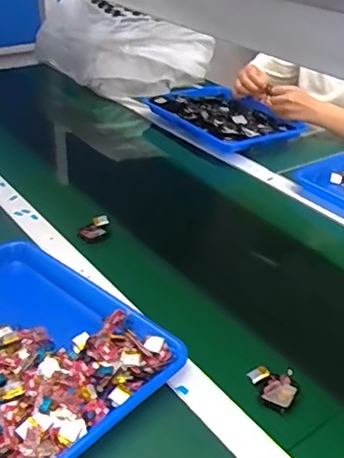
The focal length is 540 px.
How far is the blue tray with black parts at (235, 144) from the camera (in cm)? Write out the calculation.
Opposite edges: (145, 100), (305, 130)
Physical size ≈ 37.3 cm
Size in the image = √((305 − 145)² + (130 − 100)²) = 163 px
Depth = focal length × physical size / size in the image = 540 × 37.3 / 163 = 123.6 cm
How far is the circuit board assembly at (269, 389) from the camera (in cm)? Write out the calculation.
Opposite edges: (251, 383), (297, 383)
Physical size ≈ 5.0 cm
Size in the image = 297 − 251 = 46 px
Depth = focal length × physical size / size in the image = 540 × 5.0 / 46 = 58.7 cm
